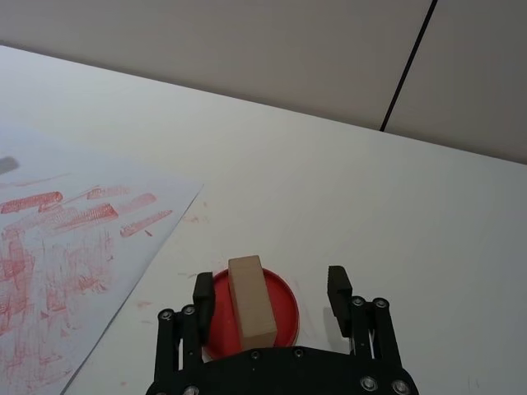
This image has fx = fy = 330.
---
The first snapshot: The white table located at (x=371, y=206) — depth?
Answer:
29.3 cm
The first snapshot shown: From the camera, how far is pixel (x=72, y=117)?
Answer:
35.0 cm
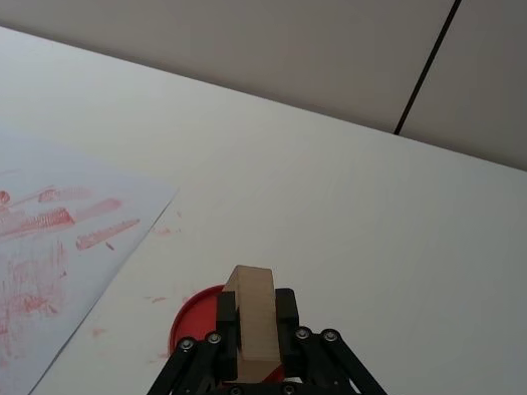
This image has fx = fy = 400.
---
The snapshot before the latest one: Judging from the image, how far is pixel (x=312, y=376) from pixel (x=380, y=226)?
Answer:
20.0 cm
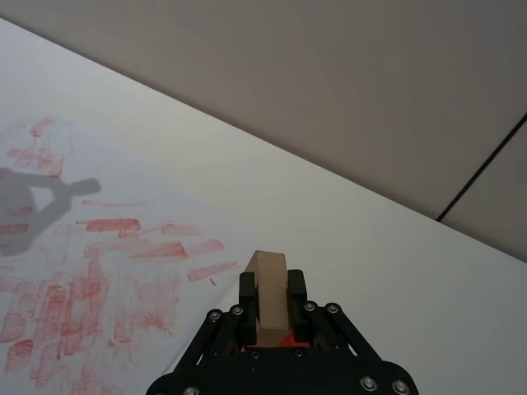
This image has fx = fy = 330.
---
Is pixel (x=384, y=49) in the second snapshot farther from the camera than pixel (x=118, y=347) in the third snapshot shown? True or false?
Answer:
true
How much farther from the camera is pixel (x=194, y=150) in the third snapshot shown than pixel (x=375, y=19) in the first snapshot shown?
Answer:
9.2 cm
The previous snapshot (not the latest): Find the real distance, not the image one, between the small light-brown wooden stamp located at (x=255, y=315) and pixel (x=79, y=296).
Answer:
12.3 cm
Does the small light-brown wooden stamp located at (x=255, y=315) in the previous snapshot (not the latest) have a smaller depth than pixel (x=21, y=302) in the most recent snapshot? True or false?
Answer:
true
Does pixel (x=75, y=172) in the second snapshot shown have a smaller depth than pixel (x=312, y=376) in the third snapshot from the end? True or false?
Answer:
false
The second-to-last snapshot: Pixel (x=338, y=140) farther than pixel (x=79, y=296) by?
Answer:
13.3 cm
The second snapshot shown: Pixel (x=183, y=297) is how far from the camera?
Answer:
23.6 cm
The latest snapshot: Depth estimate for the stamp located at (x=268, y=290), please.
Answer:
16.5 cm
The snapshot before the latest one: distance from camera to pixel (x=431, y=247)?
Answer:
29.2 cm
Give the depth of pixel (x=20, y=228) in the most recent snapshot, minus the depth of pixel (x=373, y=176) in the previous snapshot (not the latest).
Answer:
-6.7 cm
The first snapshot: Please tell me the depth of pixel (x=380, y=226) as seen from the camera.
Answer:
27.8 cm
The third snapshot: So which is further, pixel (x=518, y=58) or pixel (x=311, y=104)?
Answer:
pixel (x=311, y=104)
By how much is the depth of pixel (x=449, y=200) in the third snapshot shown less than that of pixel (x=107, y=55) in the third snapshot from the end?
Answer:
6.0 cm
